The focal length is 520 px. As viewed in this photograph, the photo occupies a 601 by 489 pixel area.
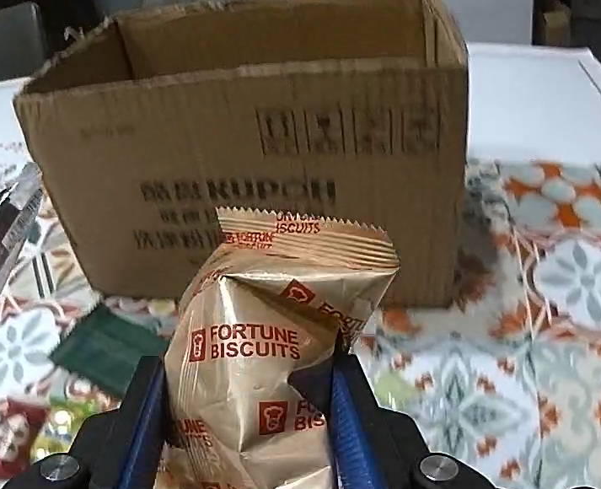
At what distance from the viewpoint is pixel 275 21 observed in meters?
0.335

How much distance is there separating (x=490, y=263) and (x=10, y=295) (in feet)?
1.131

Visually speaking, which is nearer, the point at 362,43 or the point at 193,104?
the point at 193,104

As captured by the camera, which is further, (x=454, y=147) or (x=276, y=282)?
(x=454, y=147)

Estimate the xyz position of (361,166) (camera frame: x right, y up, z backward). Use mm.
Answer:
(28, 36, -238)

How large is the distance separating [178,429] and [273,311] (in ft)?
0.110

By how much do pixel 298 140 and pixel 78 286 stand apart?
0.694 feet

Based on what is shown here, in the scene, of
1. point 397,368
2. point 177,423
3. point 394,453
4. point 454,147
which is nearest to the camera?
point 394,453

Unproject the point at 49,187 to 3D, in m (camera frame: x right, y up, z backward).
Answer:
(-0.144, 0.032, -0.273)

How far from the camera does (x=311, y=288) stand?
106 millimetres

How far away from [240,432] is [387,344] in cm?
20.2

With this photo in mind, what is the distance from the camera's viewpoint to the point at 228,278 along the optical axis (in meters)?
0.108

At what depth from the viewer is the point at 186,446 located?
0.341ft

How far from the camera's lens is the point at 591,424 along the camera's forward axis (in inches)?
8.92

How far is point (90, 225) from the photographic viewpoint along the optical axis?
28.8 centimetres

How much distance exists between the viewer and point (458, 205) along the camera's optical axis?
0.248m

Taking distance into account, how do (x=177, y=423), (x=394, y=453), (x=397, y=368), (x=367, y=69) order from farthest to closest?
(x=397, y=368) → (x=367, y=69) → (x=177, y=423) → (x=394, y=453)

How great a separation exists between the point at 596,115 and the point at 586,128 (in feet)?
0.113

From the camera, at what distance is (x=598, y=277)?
0.302 meters

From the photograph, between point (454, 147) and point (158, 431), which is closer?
point (158, 431)

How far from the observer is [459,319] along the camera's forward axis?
293mm

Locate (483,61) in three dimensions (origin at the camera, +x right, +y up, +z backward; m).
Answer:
(0.228, 0.220, -0.582)

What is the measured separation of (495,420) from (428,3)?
9.73 inches
